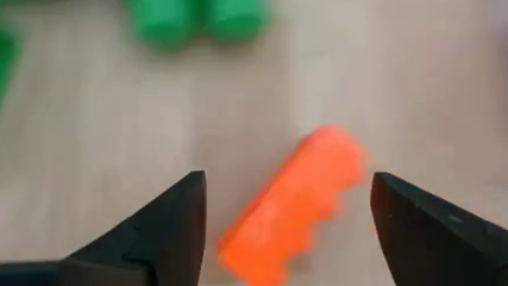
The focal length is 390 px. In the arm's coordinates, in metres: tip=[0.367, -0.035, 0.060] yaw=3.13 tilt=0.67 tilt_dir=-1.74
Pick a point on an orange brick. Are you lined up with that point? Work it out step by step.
Orange brick: at (289, 209)
Where the gripper would land, going straight down: (283, 195)
Error right in the image ≈ 0.002 m
Error up in the image ≈ -0.004 m
Image right, in the arm's axes = (cos(yaw), sin(yaw)) = (cos(3.13), sin(3.13)) = (-1.000, 0.012)
Image up, in the arm's axes = (-sin(yaw), cos(yaw)) = (-0.012, -1.000)
Move = error right * image right + error up * image up = 0.002 * (-1.000, 0.012) + (-0.004) * (-0.012, -1.000) = (-0.002, 0.004) m
Target = tip + move = (0.367, -0.035) + (-0.002, 0.004) = (0.365, -0.031) m
Distance to move = sqrt((-0.002)^2 + 0.004^2) = 0.004 m
Lined up (within 0.02 m)? 0.004 < 0.02, so yes
